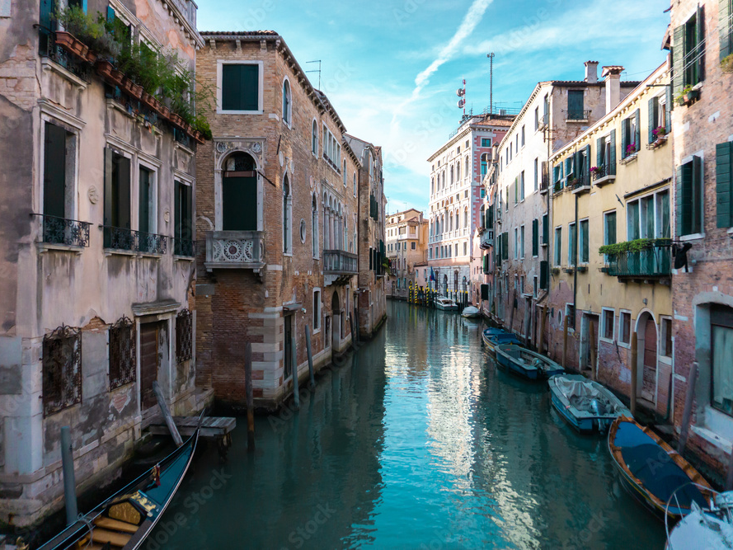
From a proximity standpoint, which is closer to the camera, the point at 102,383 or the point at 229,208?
the point at 102,383

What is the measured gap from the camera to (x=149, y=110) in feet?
28.1

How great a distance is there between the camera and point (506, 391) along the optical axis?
16.2 metres

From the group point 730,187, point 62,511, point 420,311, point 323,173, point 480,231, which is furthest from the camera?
point 420,311

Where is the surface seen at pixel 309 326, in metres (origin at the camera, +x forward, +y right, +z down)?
(15.59, -1.70, 1.52)

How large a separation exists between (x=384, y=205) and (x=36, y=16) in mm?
34618

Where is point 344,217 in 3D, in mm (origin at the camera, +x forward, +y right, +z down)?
(21860, -931, -2406)

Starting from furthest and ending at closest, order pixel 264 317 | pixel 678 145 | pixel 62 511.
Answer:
pixel 264 317 > pixel 678 145 > pixel 62 511

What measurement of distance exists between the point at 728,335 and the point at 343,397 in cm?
964

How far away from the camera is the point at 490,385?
670 inches

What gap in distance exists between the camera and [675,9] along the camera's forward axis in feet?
31.6

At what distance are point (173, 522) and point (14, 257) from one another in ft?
13.7

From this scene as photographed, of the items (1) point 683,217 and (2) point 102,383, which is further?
(1) point 683,217

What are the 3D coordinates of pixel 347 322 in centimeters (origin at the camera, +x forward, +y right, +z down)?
(2283, -83, 208)

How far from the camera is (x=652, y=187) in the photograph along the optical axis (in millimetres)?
11391

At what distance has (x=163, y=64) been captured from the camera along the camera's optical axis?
842 centimetres

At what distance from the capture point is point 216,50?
465 inches

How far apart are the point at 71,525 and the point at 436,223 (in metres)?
47.7

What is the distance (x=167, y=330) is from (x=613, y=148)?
11.6m

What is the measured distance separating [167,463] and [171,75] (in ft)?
20.7

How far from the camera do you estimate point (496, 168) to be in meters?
31.7

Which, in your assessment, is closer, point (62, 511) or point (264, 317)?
point (62, 511)

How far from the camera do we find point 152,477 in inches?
283
